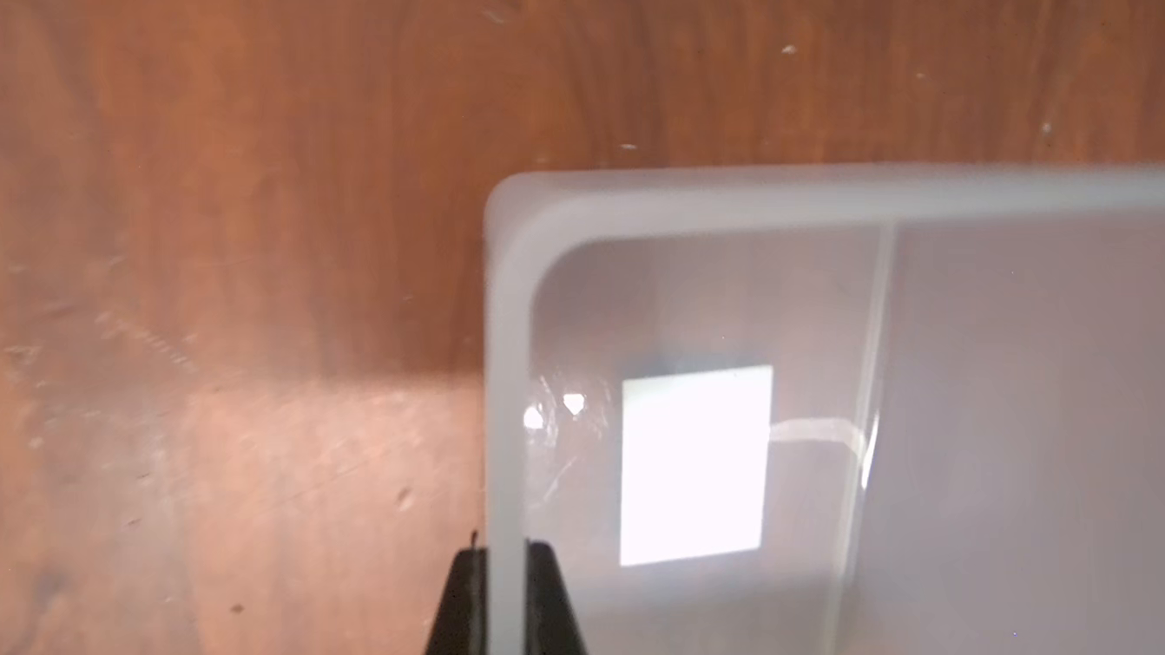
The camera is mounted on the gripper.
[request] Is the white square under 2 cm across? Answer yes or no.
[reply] No
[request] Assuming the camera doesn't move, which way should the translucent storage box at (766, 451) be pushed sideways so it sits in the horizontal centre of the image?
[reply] Left
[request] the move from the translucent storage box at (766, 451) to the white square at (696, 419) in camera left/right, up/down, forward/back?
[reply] Left by 1.8 cm, up by 0.8 cm, back by 0.3 cm
